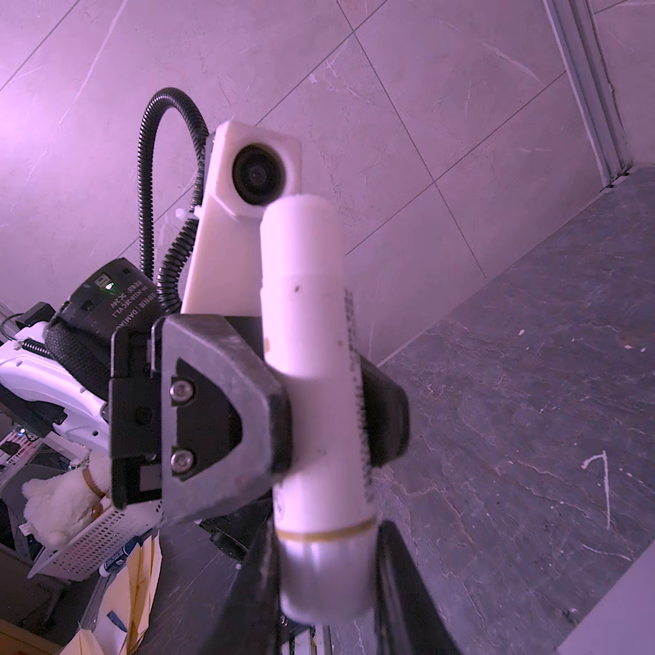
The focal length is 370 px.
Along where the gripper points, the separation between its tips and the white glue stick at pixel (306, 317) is 0.7 inches.
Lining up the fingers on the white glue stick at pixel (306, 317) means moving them 0.2 inches left and 2.0 inches up.
